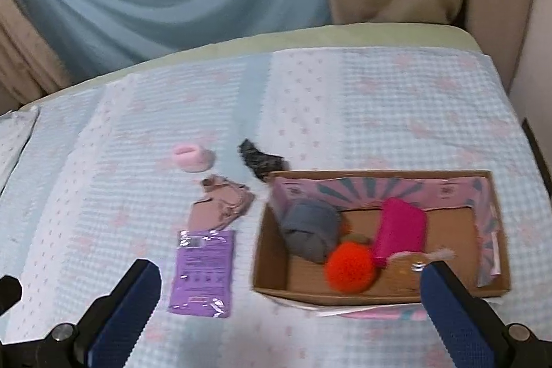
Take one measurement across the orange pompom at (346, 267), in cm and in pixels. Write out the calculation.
Real size: about 6.9 cm
Opposite edges: (323, 267), (377, 267)
Apparent size = 377 - 323 = 54 px
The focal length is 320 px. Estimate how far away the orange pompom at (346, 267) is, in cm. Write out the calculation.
Depth = focal length * real size / apparent size = 320 * 6.9 / 54 = 40.9 cm
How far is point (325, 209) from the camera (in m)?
0.413
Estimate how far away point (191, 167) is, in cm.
58.7
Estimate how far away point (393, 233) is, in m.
0.392
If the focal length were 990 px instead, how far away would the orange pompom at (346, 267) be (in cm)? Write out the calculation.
Depth = focal length * real size / apparent size = 990 * 6.9 / 54 = 126.5 cm
